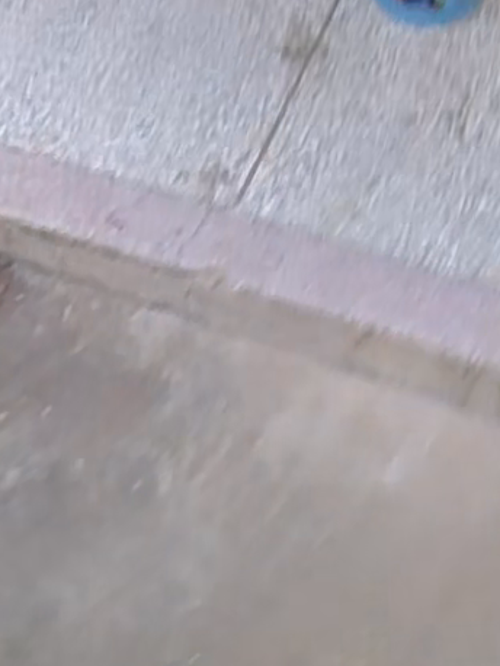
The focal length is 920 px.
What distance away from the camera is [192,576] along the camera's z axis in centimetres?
121.3

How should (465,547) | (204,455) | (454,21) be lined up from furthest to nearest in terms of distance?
(454,21) → (204,455) → (465,547)

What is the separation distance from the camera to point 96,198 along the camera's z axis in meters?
1.348

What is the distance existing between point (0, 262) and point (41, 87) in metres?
0.278

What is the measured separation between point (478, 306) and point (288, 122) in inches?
16.46

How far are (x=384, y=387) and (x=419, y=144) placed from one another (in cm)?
37.1

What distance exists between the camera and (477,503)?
1.182 m

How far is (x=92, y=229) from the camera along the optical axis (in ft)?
4.270

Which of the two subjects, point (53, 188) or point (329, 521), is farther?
point (53, 188)

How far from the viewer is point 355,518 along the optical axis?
3.996ft

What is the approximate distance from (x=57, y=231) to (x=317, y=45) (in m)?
0.509

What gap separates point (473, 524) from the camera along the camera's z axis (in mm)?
1173

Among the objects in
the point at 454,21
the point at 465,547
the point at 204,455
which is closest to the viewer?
the point at 465,547

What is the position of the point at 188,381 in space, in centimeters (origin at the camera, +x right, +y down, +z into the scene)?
(-8.8, 7.0, 132.4)

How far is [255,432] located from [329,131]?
46.8 centimetres

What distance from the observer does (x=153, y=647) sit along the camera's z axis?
116.6 cm

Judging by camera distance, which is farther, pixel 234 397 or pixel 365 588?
pixel 234 397

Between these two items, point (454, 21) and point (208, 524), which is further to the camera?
point (454, 21)

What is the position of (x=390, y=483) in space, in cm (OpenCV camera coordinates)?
(19.0, 20.4, 122.7)

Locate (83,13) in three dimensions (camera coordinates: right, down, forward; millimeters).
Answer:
(-272, -523, 1529)

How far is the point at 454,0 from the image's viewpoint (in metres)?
1.422

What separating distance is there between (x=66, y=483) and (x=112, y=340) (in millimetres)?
217

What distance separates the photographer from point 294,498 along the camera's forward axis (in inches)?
48.94
